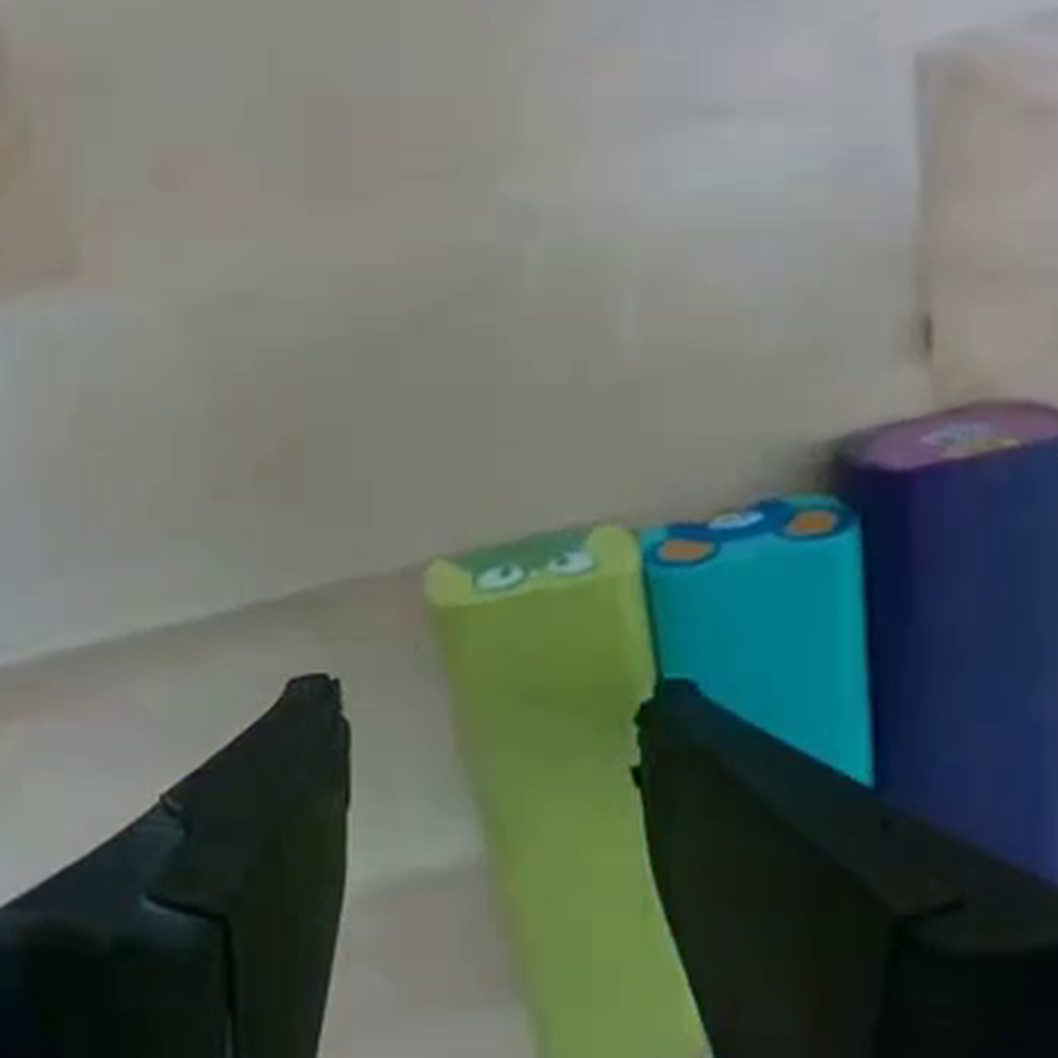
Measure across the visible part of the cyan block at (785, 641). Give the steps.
Real size ≈ 2.4 cm
Endpoints: (656, 650), (863, 637)
Apparent size = √((863 − 656)² + (650 − 637)²) = 207 px
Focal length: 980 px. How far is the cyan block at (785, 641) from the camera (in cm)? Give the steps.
Distance = focal length × real size / apparent size = 980 × 2.4 / 207 = 11.4 cm
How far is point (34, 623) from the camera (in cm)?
12.5
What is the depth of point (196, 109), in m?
0.103
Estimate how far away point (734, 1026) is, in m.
0.080
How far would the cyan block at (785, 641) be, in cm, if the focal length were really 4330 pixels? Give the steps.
Distance = focal length × real size / apparent size = 4330 × 2.4 / 207 = 50.2 cm
